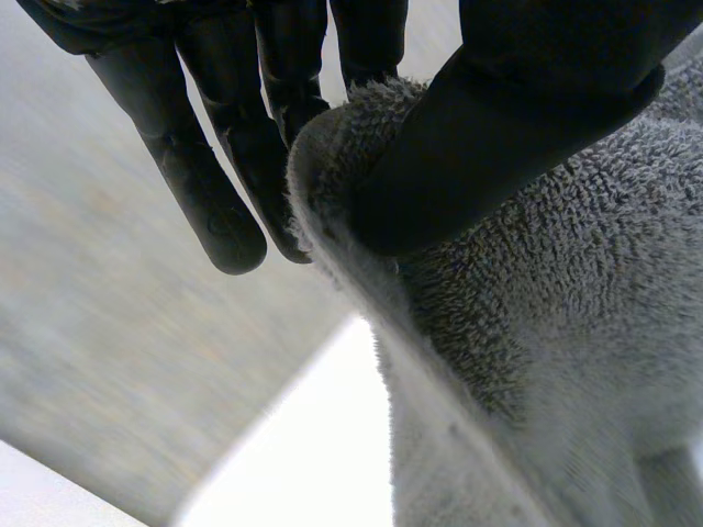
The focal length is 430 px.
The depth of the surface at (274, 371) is 0.717 m.
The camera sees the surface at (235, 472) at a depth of 0.659 m.
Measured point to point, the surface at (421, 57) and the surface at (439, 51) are 0.042 m apart.
